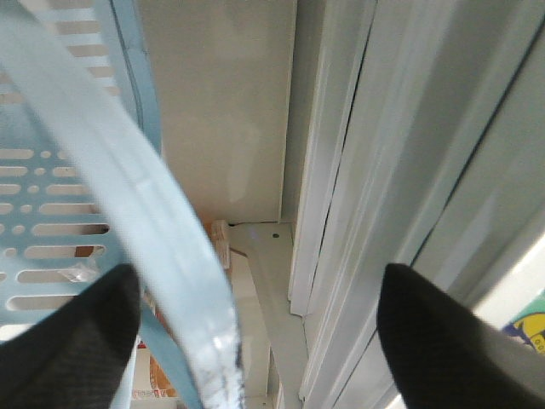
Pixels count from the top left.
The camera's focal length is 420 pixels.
Of the pair the spot at x=113, y=283 and the spot at x=246, y=129, the one farther out is the spot at x=246, y=129.
Between the spot at x=496, y=219 and the spot at x=63, y=317, the distance is 10.3 centimetres.
From the viewpoint of this photo, the spot at x=63, y=317 is 8.6 centimetres away.
The spot at x=496, y=219 appears at a camera distance of 10.7 centimetres.
Comparing how far the spot at x=517, y=38 and the spot at x=187, y=117 are from the camera, the nearer is the spot at x=517, y=38.
Measured point to point, the spot at x=246, y=129 and the spot at x=187, y=117 are 7.2 centimetres apart.
Measured in 3D, the distance from the spot at x=283, y=272 to the spot at x=517, y=38 is 46.1 centimetres.
